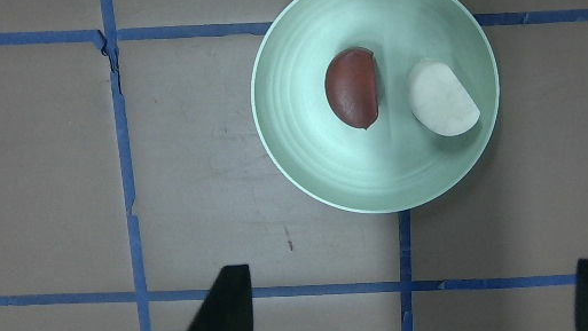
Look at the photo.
> how far the plate near (394,165) from gripper fingers
11.7 inches.
